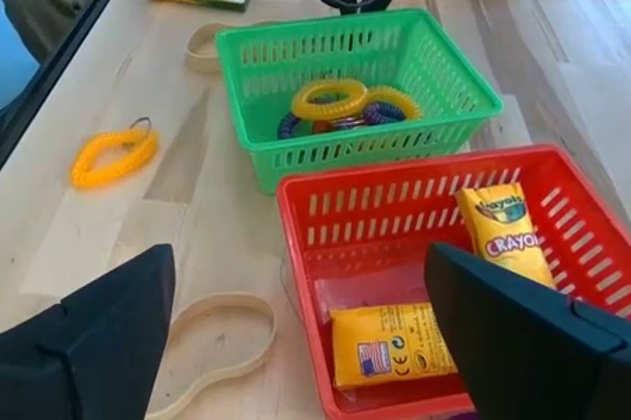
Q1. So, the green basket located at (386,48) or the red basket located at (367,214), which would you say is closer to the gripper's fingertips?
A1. the red basket

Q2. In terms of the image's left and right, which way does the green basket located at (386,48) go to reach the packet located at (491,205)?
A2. right

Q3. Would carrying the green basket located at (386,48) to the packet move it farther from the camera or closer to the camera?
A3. closer

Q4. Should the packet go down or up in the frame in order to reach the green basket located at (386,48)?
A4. up

